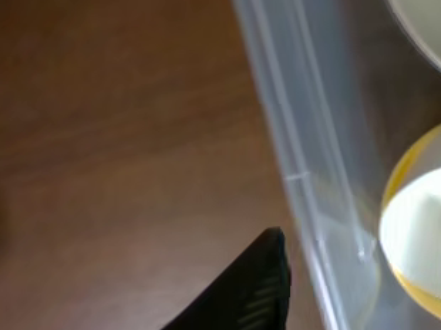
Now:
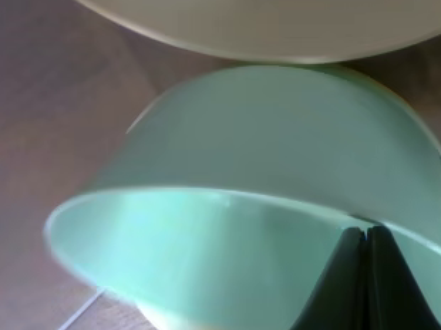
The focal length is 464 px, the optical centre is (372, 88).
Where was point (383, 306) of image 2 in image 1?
on the gripper
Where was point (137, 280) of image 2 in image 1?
[401, 240]
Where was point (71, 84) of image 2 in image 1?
[327, 105]
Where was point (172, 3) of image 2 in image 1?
out of view
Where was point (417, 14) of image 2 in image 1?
out of view
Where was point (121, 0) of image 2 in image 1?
out of view
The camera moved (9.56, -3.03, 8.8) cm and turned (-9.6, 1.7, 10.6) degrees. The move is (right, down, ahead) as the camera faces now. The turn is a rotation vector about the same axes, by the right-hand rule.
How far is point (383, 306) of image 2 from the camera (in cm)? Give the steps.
In image 1: it moves with the camera, so can't triangulate
Estimated depth: about 6.2 cm
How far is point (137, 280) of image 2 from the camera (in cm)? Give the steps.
In image 1: (401, 240)
Lens distortion: small
With the camera's turn undone = (401, 240) rotated by (9.6, -1.7, -10.6) degrees = (406, 152)
Disparity in x = 406 - 137 = 269 px
Pixels from centre = 406 - 372 = 34 px
Depth = (focal length * move right - pixels from centre * move ahead) / disparity = (464 * 9.56 - 34 * 8.8) / 269 = (4435.84 - 299.2) / 269 = 4136.64 / 269 = 15.4 cm
